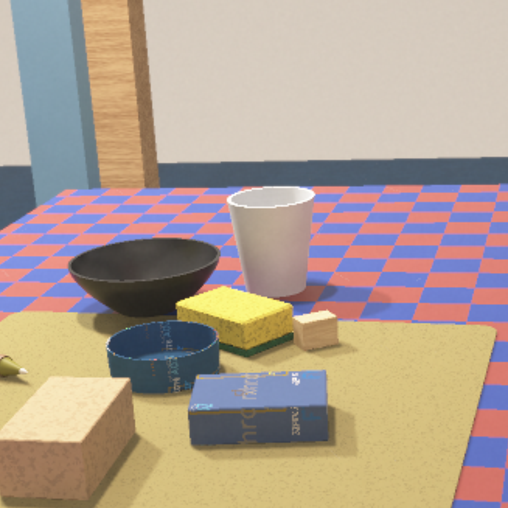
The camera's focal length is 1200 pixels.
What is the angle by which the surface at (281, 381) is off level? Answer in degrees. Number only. 0
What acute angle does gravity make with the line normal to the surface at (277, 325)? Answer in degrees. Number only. 90
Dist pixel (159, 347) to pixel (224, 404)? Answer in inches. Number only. 7.4
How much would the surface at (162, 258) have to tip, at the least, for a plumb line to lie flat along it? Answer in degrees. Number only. 38
